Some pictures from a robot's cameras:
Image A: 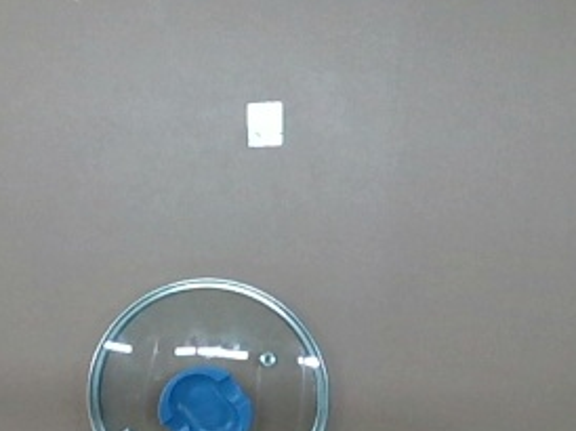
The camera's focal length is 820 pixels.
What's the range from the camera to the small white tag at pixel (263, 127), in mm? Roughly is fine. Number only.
579
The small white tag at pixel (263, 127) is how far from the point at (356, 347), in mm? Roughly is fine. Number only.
168
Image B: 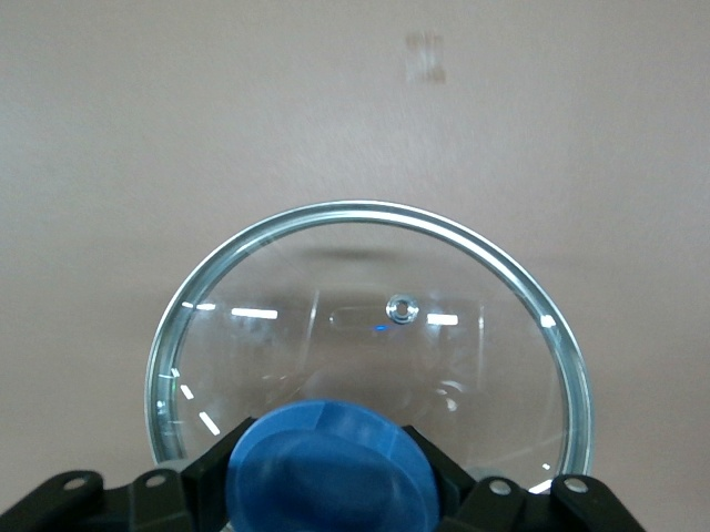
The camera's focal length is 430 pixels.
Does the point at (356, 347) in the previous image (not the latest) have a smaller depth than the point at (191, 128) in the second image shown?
No.
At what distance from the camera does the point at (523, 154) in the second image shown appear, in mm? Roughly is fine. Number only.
259
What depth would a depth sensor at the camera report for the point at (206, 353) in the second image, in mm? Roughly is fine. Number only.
258
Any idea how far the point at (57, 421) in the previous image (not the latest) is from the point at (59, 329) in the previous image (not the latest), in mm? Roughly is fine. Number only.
67
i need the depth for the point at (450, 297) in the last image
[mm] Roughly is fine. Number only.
254
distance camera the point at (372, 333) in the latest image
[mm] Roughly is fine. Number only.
254
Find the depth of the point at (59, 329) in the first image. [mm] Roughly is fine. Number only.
565
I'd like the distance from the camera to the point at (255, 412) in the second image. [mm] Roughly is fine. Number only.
253
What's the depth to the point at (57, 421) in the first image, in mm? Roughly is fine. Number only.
563
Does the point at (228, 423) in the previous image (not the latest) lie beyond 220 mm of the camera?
Yes.
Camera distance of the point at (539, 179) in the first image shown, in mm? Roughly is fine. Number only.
591
